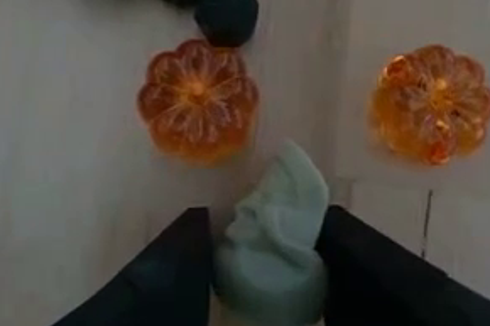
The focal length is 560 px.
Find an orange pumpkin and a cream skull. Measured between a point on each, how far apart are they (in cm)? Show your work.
Orange pumpkin: pixel (200, 98), depth: about 10.8 cm
Cream skull: pixel (272, 245), depth: about 9.2 cm
Offset across the image: about 2.8 cm
Depth offset = 10.8 - 9.2 = 1.6 cm
Total distance = sqrt(offset across the image^2 + depth offset^2) = sqrt(2.8^2 + 1.6^2) = 3.2 cm
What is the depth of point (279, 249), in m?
0.091
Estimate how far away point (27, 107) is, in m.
0.111
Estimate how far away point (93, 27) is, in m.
0.113
